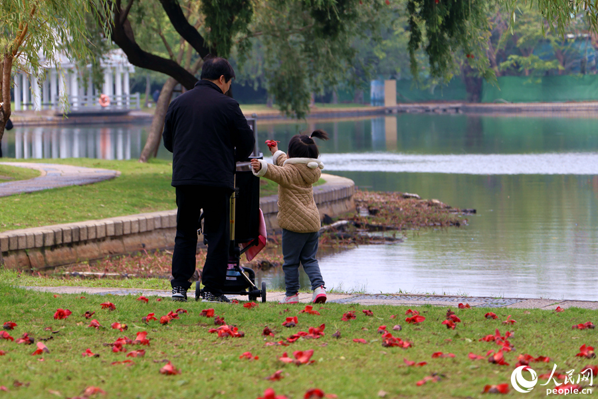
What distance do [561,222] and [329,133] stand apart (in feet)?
164

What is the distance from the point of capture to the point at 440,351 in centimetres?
782

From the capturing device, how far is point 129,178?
27.0 m

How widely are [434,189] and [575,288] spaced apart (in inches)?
728

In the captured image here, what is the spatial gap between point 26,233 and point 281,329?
8592 millimetres

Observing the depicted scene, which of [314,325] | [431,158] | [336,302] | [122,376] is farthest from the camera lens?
[431,158]

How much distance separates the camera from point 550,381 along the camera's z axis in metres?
6.76

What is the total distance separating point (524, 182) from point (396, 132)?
39.1 meters

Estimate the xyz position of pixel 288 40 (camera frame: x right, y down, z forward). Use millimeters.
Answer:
(-230, -3335, 29797)

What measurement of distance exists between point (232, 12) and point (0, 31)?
1054 cm

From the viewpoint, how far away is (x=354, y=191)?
32031 millimetres

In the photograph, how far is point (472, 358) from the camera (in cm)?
745

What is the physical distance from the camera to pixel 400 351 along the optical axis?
7.85 metres

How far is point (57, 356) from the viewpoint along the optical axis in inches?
304

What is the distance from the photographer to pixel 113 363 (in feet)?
24.1

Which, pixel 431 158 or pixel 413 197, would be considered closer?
pixel 413 197

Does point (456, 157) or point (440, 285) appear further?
point (456, 157)

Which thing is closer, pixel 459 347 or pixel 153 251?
pixel 459 347

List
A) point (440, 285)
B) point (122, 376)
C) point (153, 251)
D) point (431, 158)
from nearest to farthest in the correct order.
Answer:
point (122, 376)
point (440, 285)
point (153, 251)
point (431, 158)

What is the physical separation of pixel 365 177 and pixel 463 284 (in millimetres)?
22606

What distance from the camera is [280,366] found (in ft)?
23.9

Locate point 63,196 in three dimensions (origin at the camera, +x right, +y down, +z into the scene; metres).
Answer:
(-3.62, -0.05, 21.87)

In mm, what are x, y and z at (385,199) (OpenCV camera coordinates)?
(1913, -7, 31375)
